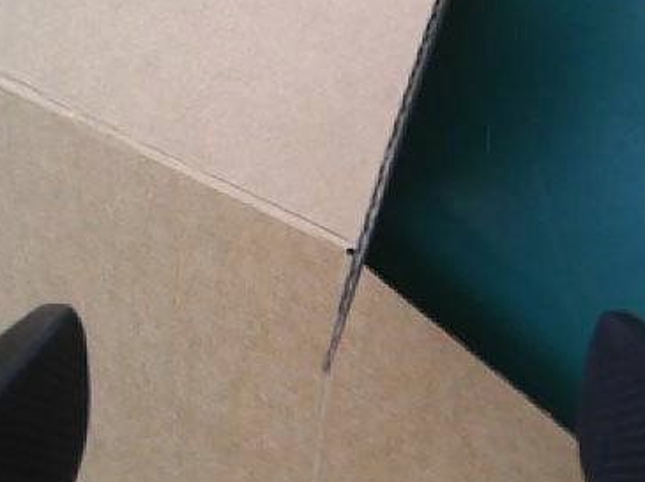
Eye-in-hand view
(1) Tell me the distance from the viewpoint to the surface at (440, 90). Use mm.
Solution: 248 millimetres
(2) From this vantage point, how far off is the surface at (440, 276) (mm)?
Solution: 265 millimetres
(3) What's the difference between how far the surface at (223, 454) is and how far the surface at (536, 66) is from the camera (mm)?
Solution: 106 millimetres
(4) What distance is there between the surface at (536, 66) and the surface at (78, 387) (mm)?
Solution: 157 millimetres
